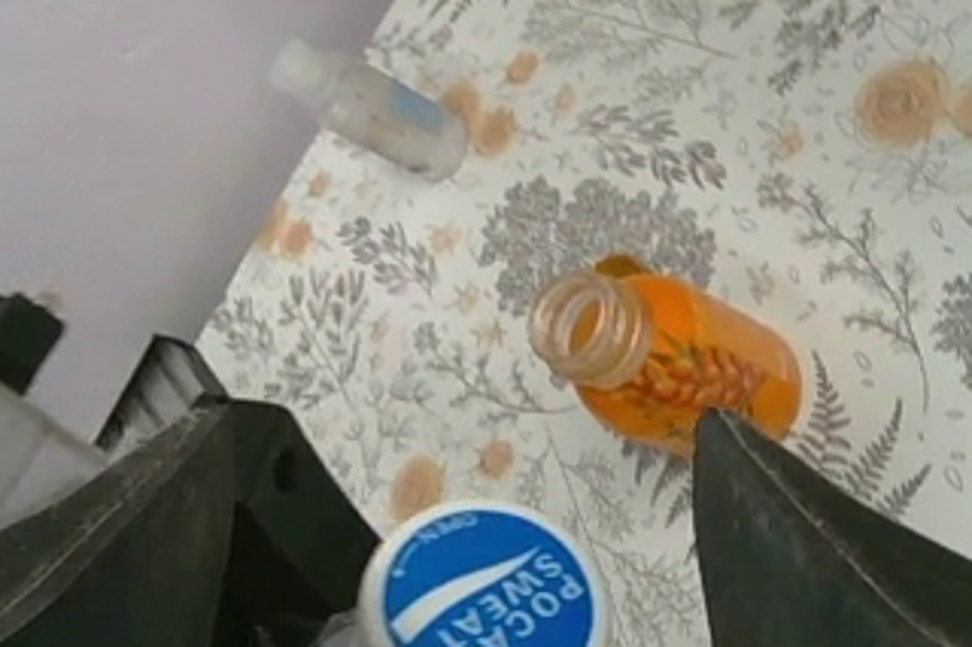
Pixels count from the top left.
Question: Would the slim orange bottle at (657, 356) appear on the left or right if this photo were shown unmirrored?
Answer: Right

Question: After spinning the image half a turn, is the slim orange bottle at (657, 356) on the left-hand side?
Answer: Yes

